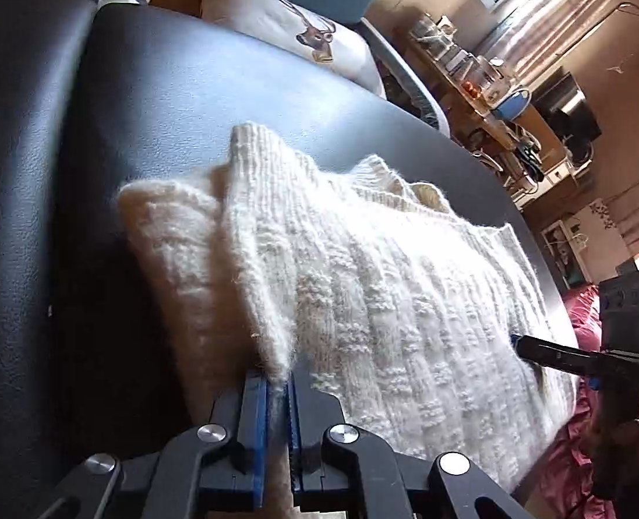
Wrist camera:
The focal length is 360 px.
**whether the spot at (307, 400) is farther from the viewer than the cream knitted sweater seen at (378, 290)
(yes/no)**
No.

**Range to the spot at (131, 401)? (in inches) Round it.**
Approximately 5 in.

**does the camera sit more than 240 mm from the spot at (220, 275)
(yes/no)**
No.

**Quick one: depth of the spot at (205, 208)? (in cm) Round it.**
Looks like 15 cm.

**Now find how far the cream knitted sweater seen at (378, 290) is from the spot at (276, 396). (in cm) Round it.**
Estimated: 8 cm.

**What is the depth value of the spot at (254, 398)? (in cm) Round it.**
That's 9 cm.

